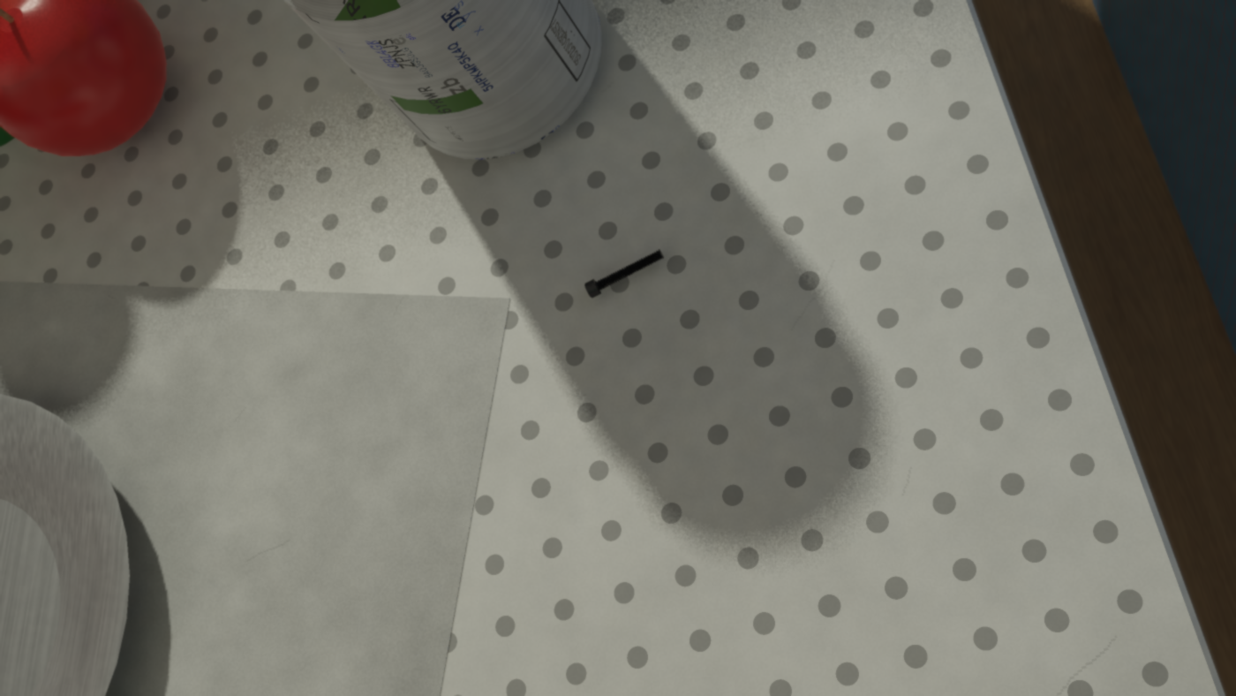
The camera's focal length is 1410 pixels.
the spot at 356,81 depth estimate	58.3 cm
the bolt @ 621,274 distance from lens	51.1 cm
farther from lens, the spot at 425,149 or the spot at 822,344	The spot at 425,149
the spot at 90,692 observed depth	51.4 cm
